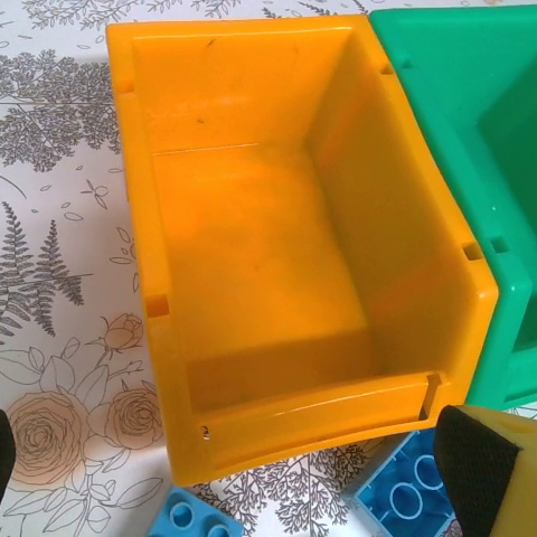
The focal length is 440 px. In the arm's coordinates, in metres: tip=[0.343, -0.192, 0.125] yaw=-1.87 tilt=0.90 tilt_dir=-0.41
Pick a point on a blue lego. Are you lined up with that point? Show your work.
Blue lego: at (189, 517)
Spot straight below the gripper: (198, 445)
Error right in the picture: about -0.001 m
Error up in the picture: about -0.024 m
Picture right, in the arm's axes = (cos(yaw), sin(yaw)) = (cos(-1.87), sin(-1.87)) = (-0.295, -0.956)
Picture up, in the arm's axes = (-sin(yaw), cos(yaw)) = (0.956, -0.295)
Move = error right * picture right + error up * picture up = -0.001 * (-0.295, -0.956) + (-0.024) * (0.956, -0.295) = (-0.023, 0.008) m
New position = tip + move = (0.343, -0.192) + (-0.023, 0.008) = (0.320, -0.184) m
Length of the move = sqrt((-0.023)^2 + 0.008^2) = 0.024 m
Lined up (within 0.02 m)? 0.024 >= 0.02, so no
